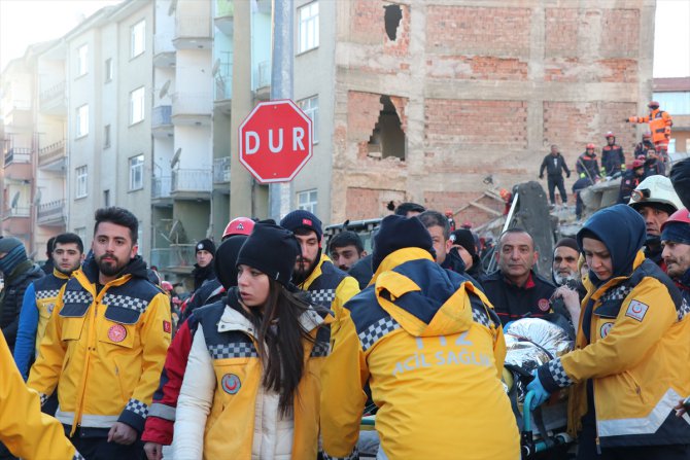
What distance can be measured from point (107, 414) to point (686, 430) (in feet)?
10.5

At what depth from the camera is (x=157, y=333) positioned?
5477mm

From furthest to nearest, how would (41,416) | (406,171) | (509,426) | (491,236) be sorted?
(406,171) > (491,236) > (509,426) > (41,416)

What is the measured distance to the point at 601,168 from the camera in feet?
87.9

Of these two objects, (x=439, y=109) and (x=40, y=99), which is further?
(x=40, y=99)

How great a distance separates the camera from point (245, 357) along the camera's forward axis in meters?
4.17

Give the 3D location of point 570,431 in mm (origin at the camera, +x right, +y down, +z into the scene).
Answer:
(1293, 1160, 5270)

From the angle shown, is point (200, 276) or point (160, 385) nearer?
point (160, 385)

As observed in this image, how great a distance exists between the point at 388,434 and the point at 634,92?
100.0 feet

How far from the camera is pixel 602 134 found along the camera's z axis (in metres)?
32.0

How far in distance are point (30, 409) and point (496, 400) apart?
1841 millimetres

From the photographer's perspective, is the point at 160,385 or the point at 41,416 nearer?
the point at 41,416

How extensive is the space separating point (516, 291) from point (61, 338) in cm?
325

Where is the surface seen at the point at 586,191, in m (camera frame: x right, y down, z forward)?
(5.81, -0.92, 22.05)

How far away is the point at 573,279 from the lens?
273 inches

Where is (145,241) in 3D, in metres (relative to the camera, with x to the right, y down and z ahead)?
(-9.03, 0.51, 41.56)

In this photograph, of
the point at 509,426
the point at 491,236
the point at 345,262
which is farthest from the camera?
the point at 491,236

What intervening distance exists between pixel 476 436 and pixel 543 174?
26216 mm

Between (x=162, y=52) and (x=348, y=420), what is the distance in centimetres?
3747

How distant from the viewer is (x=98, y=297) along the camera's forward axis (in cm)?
552

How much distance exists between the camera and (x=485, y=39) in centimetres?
3181

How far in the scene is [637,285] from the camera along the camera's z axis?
4680 mm

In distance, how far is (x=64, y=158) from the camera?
4978 cm
